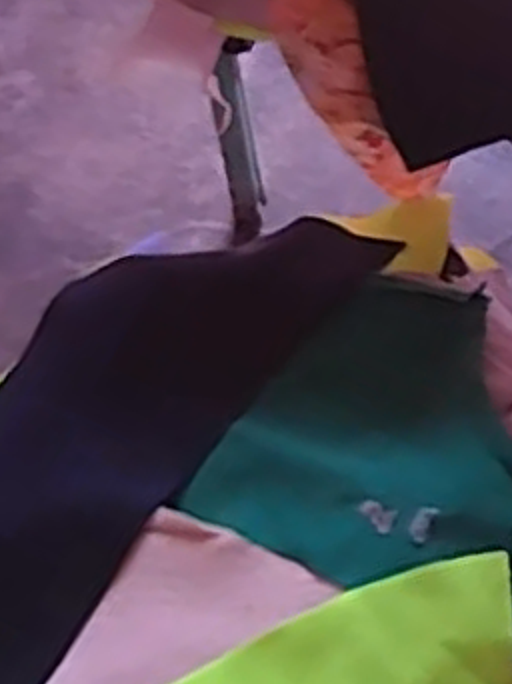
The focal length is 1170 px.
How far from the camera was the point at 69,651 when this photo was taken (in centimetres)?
50.5

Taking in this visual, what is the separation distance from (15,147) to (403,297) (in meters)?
0.539

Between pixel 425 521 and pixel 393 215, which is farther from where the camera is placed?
pixel 393 215

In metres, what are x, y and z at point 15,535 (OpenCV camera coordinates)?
(-0.100, 0.079, 0.533)

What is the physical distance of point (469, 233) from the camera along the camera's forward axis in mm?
890

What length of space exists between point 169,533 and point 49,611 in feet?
0.184

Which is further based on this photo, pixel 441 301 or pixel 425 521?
pixel 441 301

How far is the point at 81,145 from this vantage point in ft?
3.253

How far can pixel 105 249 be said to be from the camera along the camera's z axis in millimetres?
941

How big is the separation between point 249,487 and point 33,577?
0.315 ft

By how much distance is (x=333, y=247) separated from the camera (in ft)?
1.908

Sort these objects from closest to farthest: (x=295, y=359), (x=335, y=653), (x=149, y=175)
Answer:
(x=335, y=653), (x=295, y=359), (x=149, y=175)

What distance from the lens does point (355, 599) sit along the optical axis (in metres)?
0.487

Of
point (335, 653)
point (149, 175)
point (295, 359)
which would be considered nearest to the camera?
point (335, 653)

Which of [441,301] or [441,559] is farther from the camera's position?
[441,301]

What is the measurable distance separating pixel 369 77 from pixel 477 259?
14.6cm

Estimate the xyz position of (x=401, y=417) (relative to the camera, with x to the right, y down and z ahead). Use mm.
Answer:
(63, 32, 514)

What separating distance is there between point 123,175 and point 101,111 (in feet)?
0.235

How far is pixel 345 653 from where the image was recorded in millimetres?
481

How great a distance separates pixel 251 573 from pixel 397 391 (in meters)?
0.097

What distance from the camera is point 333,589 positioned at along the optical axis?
49.4 cm

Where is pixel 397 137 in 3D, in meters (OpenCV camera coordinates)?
(0.065, -0.095, 0.536)

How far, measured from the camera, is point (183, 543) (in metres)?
0.510
